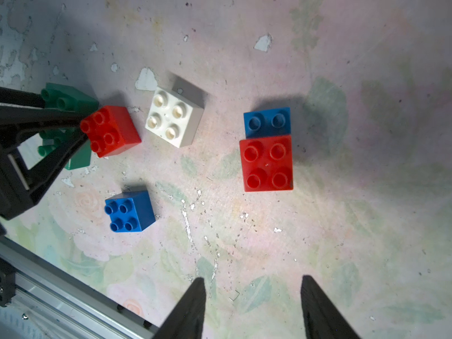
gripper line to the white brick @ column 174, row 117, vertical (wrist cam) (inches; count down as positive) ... -2.3
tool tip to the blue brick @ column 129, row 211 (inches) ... 5.2
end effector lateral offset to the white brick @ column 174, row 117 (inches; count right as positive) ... -2.2
